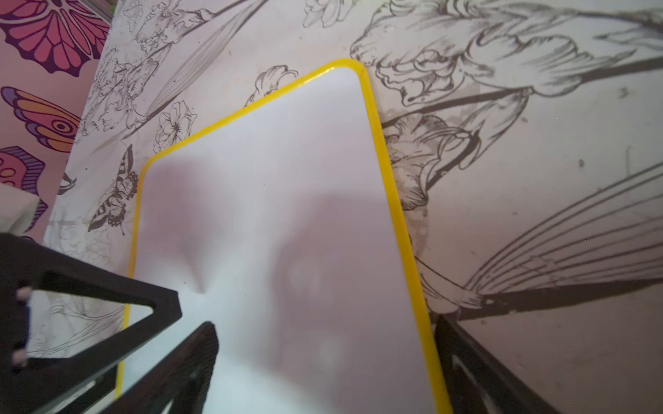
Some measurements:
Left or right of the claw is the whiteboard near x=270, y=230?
Relative to my fingers, the whiteboard is on my left.
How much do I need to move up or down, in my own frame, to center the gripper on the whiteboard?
The tool-frame vertical offset from the gripper line to the whiteboard comes out to 9 mm up.
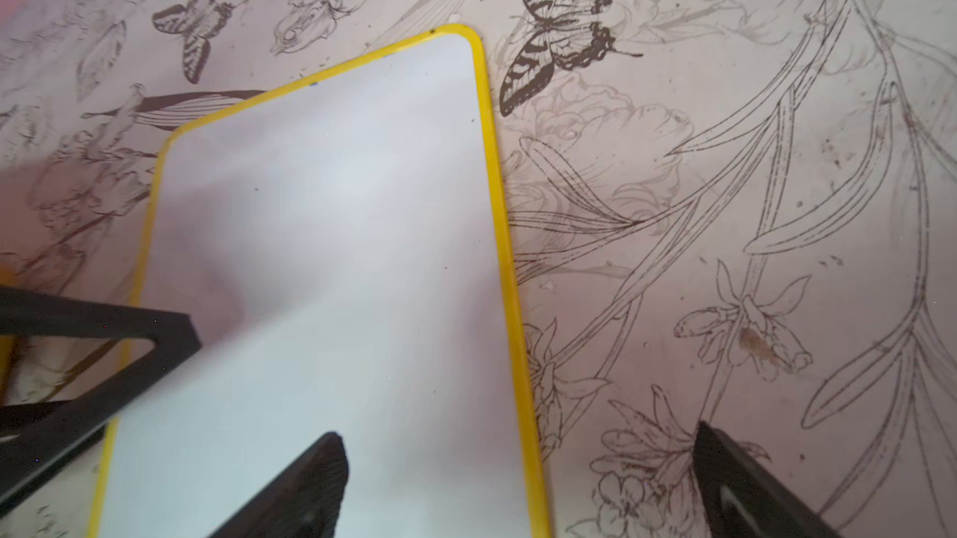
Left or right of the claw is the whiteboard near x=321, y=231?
Relative to my fingers, the whiteboard is on my left.
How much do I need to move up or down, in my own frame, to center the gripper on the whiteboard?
The tool-frame vertical offset from the gripper line to the whiteboard comes out to 10 mm up.
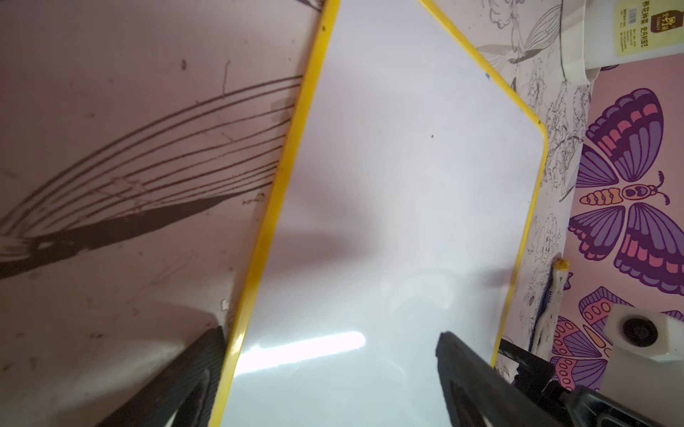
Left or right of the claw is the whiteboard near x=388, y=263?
Relative to my fingers, the whiteboard is on my right.
